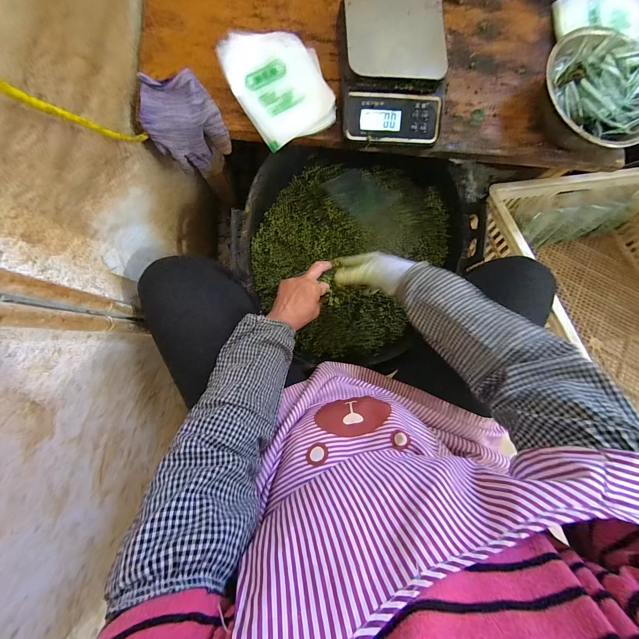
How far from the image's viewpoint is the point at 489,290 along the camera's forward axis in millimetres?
463

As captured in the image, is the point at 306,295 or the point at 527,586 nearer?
the point at 527,586

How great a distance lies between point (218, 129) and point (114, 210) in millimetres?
188

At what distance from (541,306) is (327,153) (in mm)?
507

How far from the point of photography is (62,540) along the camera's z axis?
0.953 ft

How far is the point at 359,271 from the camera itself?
0.429m

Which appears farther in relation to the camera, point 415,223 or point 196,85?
point 415,223

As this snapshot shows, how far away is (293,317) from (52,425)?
291mm

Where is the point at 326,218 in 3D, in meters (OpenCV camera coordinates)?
(0.015, -0.217, 0.579)

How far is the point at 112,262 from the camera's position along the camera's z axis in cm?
37.0

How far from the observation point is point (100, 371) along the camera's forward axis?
13.66 inches

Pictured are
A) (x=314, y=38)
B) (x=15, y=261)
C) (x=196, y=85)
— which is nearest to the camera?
(x=15, y=261)

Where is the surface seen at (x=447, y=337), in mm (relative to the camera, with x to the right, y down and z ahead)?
(170, 23, 357)

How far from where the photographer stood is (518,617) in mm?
140

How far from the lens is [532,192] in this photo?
0.566 meters

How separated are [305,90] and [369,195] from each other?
240 millimetres

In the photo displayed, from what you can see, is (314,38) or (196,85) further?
(314,38)

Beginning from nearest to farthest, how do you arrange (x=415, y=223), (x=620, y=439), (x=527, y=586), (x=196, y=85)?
(x=527, y=586) → (x=620, y=439) → (x=196, y=85) → (x=415, y=223)

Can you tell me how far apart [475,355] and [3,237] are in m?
0.484

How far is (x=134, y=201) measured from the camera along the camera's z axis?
41.3cm

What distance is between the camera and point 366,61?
0.376 m

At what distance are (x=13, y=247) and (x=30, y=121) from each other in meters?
0.122

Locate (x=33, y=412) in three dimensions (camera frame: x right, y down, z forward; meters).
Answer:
(-0.273, 0.088, 0.257)
